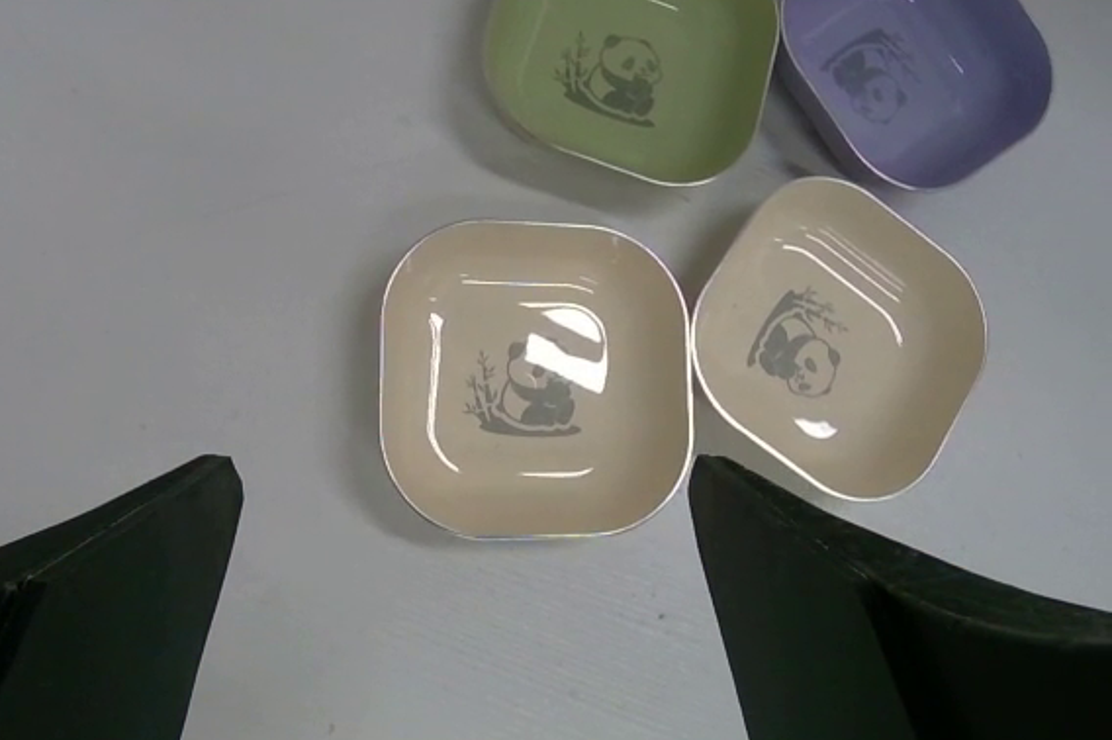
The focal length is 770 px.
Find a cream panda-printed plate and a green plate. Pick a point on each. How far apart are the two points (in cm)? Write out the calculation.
Cream panda-printed plate: at (535, 339), depth ≈ 37.8 cm
Green plate: at (631, 34), depth ≈ 40.7 cm
Gap across the image ≈ 17.4 cm
Depth gap = 40.7 − 37.8 = 2.9 cm
Distance = √(gap across the image² + depth gap²) = √(17.4² + 2.9²) = 17.6 cm
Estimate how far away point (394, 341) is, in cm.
36.7
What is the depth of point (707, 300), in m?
0.397
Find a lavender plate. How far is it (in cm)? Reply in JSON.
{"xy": [919, 63], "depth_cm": 43.6}
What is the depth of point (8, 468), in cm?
33.2
